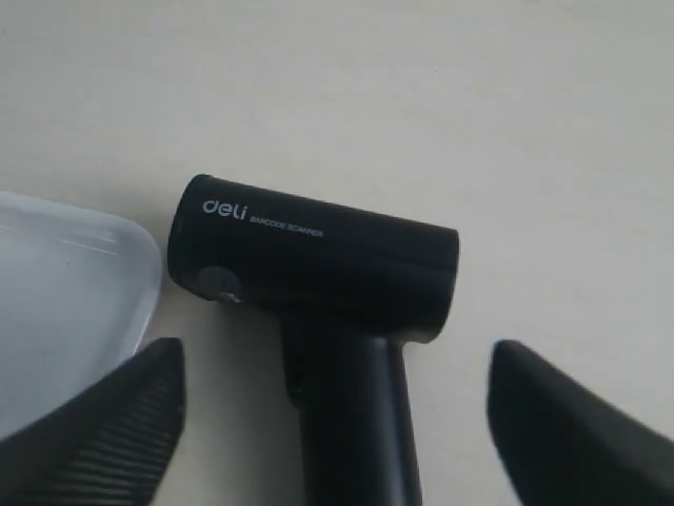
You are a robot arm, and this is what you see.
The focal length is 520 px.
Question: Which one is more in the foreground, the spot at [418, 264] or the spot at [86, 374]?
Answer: spot at [418, 264]

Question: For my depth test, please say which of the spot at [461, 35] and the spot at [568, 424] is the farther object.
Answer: spot at [461, 35]

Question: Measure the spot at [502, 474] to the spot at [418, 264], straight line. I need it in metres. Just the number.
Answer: 0.095

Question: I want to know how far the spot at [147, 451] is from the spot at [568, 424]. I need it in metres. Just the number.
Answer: 0.076

